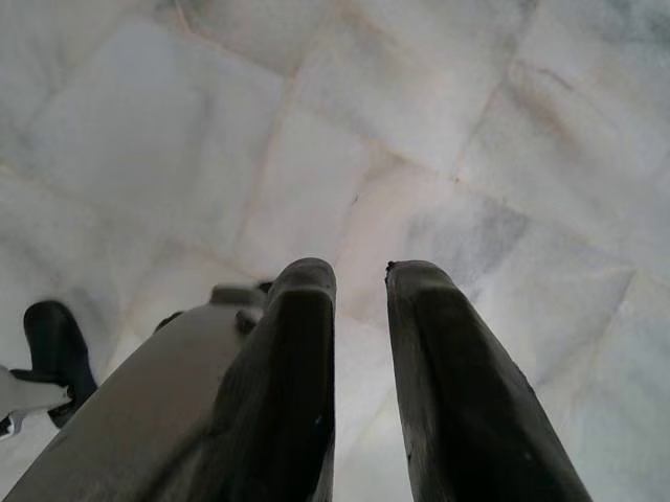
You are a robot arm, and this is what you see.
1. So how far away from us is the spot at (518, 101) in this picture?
Its depth is about 63.8 centimeters.
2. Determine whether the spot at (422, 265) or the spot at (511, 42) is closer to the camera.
The spot at (422, 265) is the nearer one.
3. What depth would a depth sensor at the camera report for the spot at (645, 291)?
Maybe 66.0 centimeters.
